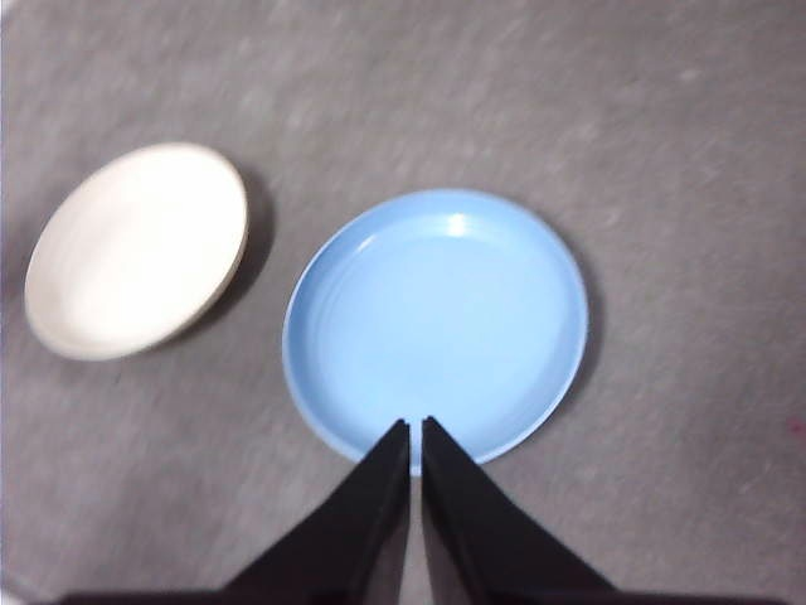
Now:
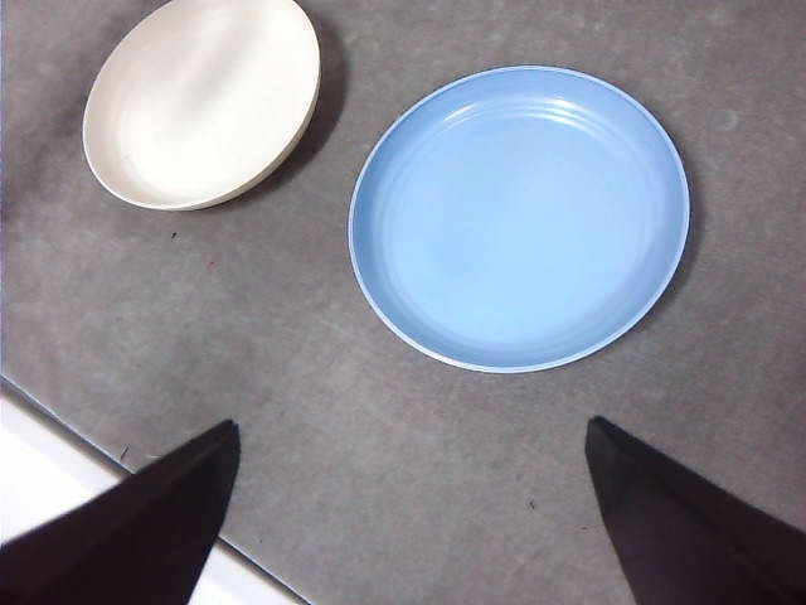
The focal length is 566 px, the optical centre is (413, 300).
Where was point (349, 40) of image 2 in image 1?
[273, 185]
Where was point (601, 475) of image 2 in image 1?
on the gripper
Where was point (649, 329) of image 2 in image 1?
[572, 411]
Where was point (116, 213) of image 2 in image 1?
[60, 365]
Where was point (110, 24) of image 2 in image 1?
[52, 189]
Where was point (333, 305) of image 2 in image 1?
[276, 428]
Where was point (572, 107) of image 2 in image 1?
[470, 223]
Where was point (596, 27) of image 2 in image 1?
[485, 151]
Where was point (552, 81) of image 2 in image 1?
[454, 200]
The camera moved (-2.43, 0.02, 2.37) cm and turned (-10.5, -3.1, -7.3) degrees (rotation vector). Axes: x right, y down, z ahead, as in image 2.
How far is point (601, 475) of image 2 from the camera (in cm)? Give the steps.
In image 1: it moves with the camera, so can't triangulate
Depth: about 11.3 cm
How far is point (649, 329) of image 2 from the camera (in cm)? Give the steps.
In image 1: (572, 411)
Lens distortion: small
Corrected for the turn = (572, 411) rotated by (10.5, 3.1, 7.3) degrees = (593, 328)
Parallax in x = 593 - 649 = -56 px
Pixels from centre = 593 - 413 = 180 px
Depth = (focal length * move right - pixels from centre * move ahead) / parallax = (566 * (-2.43) - 180 * 2.37) / (-56) = (-1375.38 - 426.6) / (-56) = -1801.98 / (-56) = 32.2 cm
